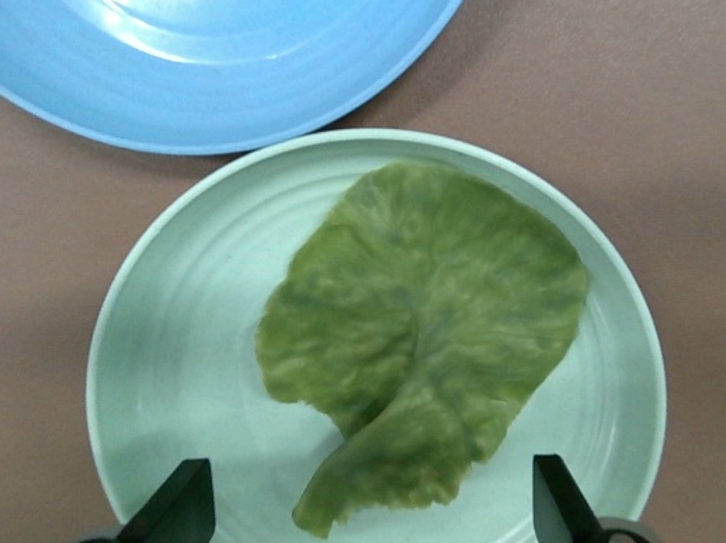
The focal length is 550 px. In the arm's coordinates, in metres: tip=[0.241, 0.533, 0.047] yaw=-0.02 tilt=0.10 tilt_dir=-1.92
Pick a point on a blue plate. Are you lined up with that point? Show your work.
Blue plate: at (211, 27)
Going straight down, the gripper lands at: (382, 411)
Error right in the picture ~ -0.056 m
Error up in the picture ~ 0.134 m
Picture right, in the arm's axes = (cos(yaw), sin(yaw)) = (cos(-0.02), sin(-0.02)) = (1.000, -0.020)
Picture up, in the arm's axes = (-sin(yaw), cos(yaw)) = (0.020, 1.000)
Move = error right * picture right + error up * picture up = -0.056 * (1.000, -0.020) + 0.134 * (0.020, 1.000) = (-0.053, 0.135) m
Target = tip + move = (0.241, 0.533) + (-0.053, 0.135) = (0.188, 0.668) m
Distance to move = sqrt((-0.053)**2 + 0.135**2) = 0.145 m
Lined up (within 0.02 m)? 0.145 >= 0.02, so no
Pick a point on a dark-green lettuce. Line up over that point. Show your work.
Dark-green lettuce: at (430, 334)
Going straight down, the gripper lands at: (382, 411)
Error right in the picture ~ 0.017 m
Error up in the picture ~ 0.027 m
Picture right, in the arm's axes = (cos(yaw), sin(yaw)) = (cos(-0.02), sin(-0.02)) = (1.000, -0.020)
Picture up, in the arm's axes = (-sin(yaw), cos(yaw)) = (0.020, 1.000)
Move = error right * picture right + error up * picture up = 0.017 * (1.000, -0.020) + 0.027 * (0.020, 1.000) = (0.018, 0.027) m
Target = tip + move = (0.241, 0.533) + (0.018, 0.027) = (0.259, 0.560) m
Distance to move = sqrt(0.018**2 + 0.027**2) = 0.032 m
Lined up before moving (within 0.02 m)? 0.032 >= 0.02, so no
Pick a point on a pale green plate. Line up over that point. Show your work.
Pale green plate: at (141, 347)
Going straight down, the gripper lands at: (382, 411)
Error right in the picture ~ -0.085 m
Error up in the picture ~ 0.025 m
Picture right, in the arm's axes = (cos(yaw), sin(yaw)) = (cos(-0.02), sin(-0.02)) = (1.000, -0.020)
Picture up, in the arm's axes = (-sin(yaw), cos(yaw)) = (0.020, 1.000)
Move = error right * picture right + error up * picture up = -0.085 * (1.000, -0.020) + 0.025 * (0.020, 1.000) = (-0.085, 0.027) m
Target = tip + move = (0.241, 0.533) + (-0.085, 0.027) = (0.156, 0.560) m
Distance to move = sqrt((-0.085)**2 + 0.027**2) = 0.089 m
Lined up before moving (within 0.02 m)? 0.089 >= 0.02, so no
